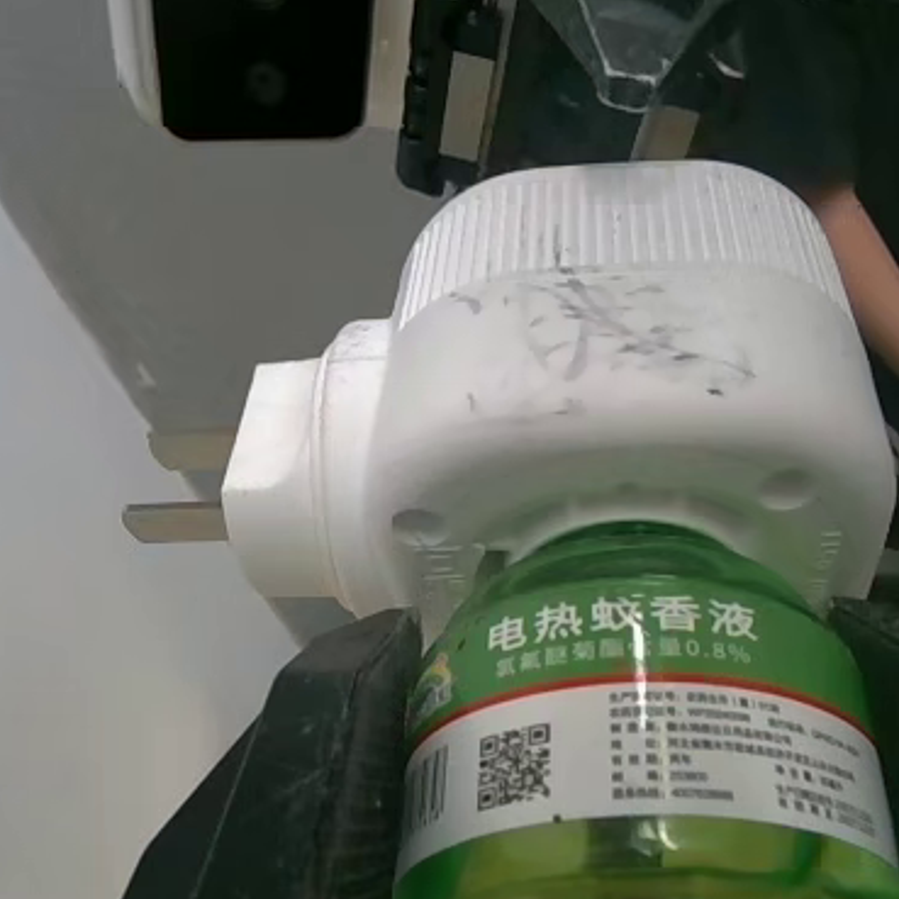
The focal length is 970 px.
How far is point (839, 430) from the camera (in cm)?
8.8
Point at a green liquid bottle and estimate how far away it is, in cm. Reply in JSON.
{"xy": [649, 834], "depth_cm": 6.2}
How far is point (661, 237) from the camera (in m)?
0.097
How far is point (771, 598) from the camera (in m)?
0.079
